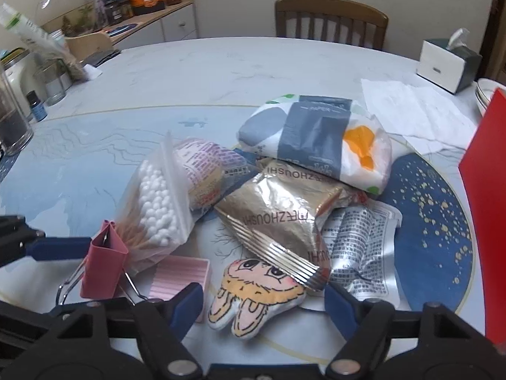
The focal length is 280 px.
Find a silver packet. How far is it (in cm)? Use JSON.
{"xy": [278, 213], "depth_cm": 16.8}
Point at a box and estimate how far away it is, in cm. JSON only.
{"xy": [451, 70], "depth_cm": 33.7}
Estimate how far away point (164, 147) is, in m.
0.166
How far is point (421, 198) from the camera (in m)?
0.226
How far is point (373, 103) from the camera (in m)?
0.321
